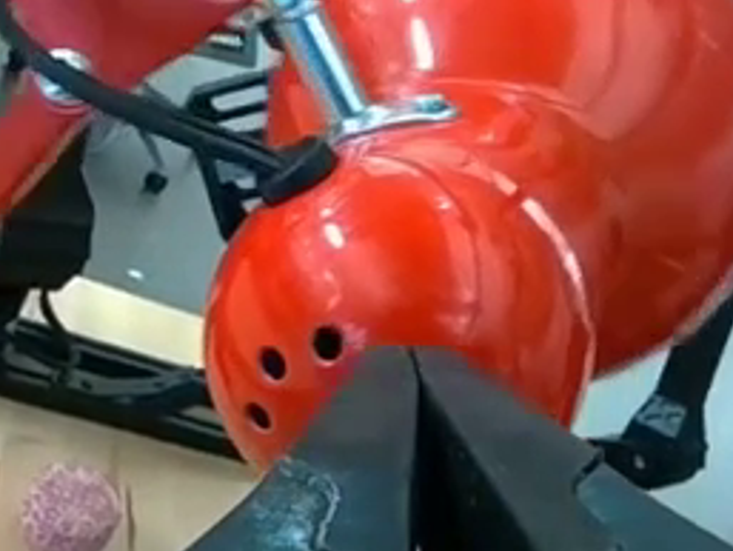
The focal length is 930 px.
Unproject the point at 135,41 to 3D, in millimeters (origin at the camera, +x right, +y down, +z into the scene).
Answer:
(-45, -45, 174)

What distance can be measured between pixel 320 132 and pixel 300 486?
0.359ft

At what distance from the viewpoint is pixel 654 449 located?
33.99 inches

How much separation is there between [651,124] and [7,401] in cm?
61.7

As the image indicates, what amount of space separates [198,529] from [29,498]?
0.136m

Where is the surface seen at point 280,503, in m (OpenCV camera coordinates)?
(-0.006, 0.016, 0.067)

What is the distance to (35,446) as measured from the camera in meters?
0.669

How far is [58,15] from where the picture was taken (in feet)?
0.562

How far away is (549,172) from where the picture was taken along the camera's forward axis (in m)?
0.166

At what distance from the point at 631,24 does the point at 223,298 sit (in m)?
0.096

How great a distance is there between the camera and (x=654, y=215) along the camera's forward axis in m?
0.179

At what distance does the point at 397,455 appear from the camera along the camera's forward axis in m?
0.076

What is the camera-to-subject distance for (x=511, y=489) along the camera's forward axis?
7.0 cm

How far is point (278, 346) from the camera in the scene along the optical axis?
146 mm

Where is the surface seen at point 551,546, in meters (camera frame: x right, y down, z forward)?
(0.012, 0.018, 0.062)

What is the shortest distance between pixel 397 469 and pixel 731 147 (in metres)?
0.136

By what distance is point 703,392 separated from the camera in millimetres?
857
